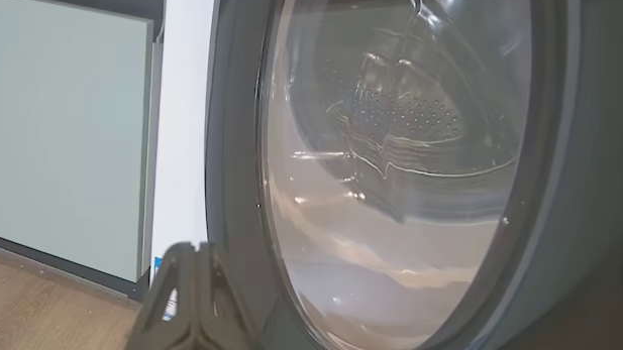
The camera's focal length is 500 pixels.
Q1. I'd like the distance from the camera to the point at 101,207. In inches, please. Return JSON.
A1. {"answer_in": 25.6}

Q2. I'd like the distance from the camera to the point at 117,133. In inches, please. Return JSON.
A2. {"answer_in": 23.1}

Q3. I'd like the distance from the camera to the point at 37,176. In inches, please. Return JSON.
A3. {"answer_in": 25.3}

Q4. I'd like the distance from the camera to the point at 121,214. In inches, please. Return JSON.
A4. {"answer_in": 25.6}

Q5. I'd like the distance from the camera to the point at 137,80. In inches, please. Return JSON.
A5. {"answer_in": 21.6}

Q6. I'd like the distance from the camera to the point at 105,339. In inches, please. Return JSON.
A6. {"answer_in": 28.1}

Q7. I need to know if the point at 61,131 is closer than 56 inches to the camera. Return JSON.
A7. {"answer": true}

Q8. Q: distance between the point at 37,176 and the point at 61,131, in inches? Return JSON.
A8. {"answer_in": 3.7}

